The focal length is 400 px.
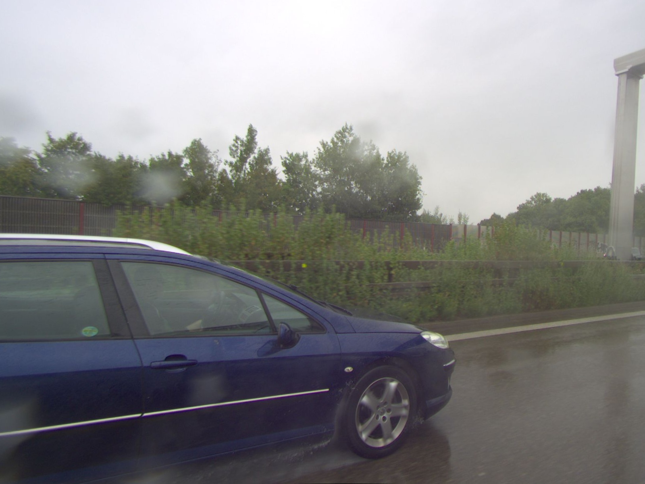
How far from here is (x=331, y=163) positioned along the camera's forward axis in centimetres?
3239

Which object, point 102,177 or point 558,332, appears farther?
point 102,177

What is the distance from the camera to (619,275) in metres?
11.2

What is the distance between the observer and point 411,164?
121 ft

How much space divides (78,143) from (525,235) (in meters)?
27.9

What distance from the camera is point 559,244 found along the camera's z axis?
40.6 feet

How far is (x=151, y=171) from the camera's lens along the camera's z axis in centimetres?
2798

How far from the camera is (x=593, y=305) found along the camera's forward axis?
9.77 metres

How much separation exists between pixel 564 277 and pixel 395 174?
27.0 m

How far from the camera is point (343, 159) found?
3224cm

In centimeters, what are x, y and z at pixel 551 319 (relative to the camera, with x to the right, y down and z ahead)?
(472, 152, 786)

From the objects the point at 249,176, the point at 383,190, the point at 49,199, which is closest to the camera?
the point at 49,199

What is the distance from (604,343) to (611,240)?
16.8 ft

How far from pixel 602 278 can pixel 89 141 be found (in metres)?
29.8

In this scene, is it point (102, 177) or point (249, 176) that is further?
point (249, 176)

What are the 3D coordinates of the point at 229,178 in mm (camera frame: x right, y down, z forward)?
(-7365, -4879, 32204)

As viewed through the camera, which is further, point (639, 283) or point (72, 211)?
point (72, 211)

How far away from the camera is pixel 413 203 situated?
38915 mm

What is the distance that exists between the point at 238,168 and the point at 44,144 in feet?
42.9

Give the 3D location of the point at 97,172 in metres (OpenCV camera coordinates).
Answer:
(-12.71, -3.79, 23.50)

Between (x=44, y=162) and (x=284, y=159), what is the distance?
18134 mm

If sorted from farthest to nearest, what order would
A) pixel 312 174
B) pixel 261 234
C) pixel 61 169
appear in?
1. pixel 312 174
2. pixel 61 169
3. pixel 261 234

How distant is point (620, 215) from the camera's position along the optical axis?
45.7ft
